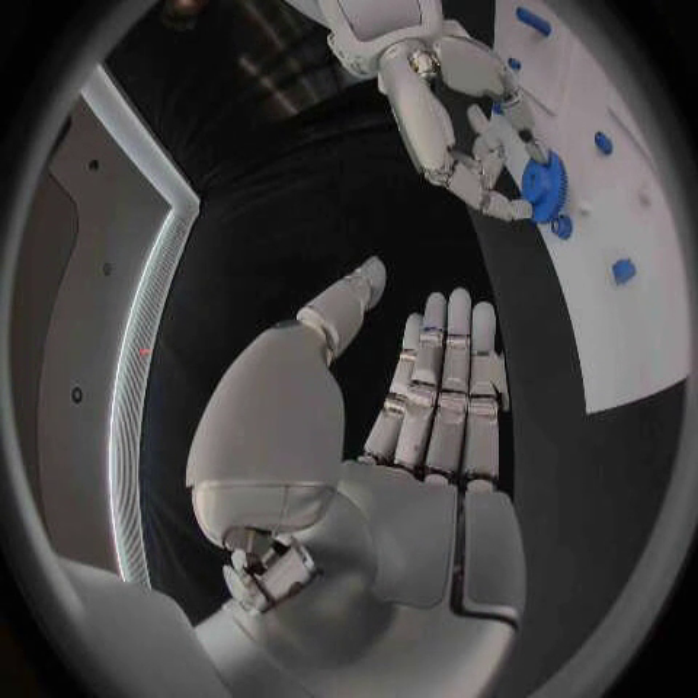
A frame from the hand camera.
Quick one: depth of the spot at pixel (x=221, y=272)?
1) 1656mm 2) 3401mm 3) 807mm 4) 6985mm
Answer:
3
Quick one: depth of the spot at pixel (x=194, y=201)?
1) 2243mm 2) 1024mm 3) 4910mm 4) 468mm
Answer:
2
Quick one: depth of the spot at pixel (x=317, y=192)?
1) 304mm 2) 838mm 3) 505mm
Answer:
2
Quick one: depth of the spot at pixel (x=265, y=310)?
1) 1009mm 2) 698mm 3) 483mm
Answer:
2
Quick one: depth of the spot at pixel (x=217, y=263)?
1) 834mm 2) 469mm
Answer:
1
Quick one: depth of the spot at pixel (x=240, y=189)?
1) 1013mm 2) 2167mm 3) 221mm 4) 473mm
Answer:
1
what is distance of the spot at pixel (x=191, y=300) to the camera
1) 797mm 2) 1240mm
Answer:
1
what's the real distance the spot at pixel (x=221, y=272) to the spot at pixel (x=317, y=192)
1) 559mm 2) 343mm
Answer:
1
